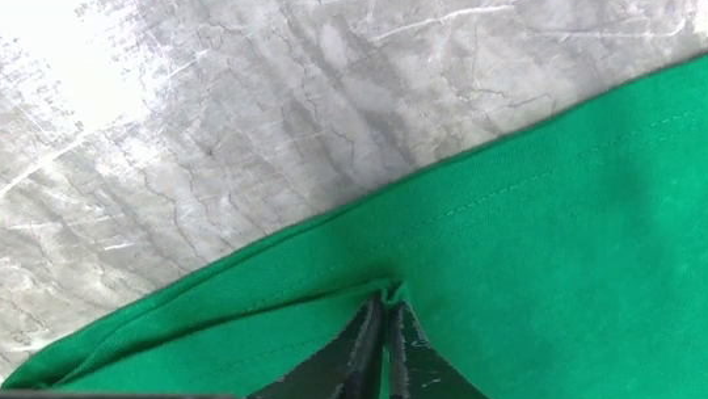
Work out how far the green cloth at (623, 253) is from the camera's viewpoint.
around 166 millimeters
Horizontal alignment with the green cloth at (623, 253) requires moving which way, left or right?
right
